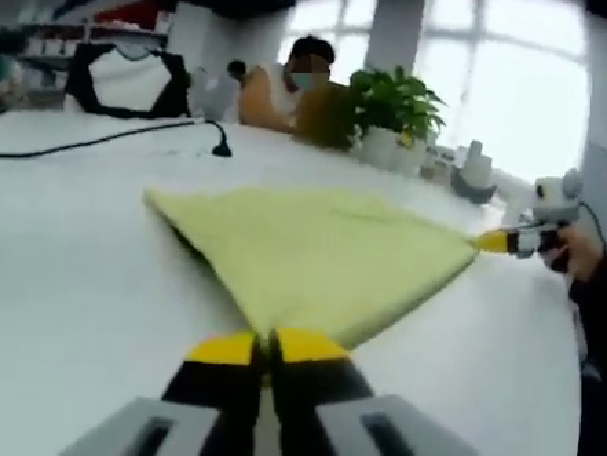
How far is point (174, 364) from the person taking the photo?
0.351 feet

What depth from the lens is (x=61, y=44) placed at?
2.573m

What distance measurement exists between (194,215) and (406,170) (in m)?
0.855

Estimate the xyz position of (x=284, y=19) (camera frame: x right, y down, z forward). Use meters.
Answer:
(-0.213, -3.283, 3.699)

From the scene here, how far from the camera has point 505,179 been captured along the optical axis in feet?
6.195

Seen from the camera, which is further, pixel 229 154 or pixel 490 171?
pixel 490 171

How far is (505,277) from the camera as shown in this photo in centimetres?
30.0

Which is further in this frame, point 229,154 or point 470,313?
point 229,154

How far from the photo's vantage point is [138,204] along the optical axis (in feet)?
0.765

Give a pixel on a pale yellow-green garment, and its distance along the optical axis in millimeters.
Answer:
(321, 255), 229 millimeters

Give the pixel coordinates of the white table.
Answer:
(13,276)

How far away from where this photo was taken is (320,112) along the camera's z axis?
3.165ft

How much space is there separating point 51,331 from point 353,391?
131mm

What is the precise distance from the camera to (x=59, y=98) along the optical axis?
2950 mm

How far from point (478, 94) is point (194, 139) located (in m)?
2.437

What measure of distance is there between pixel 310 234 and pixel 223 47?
18.056ft

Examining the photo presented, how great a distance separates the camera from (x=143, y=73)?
0.823m

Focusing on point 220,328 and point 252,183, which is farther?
point 252,183

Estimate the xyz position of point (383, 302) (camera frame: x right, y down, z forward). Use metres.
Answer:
(0.052, 0.048, 0.176)
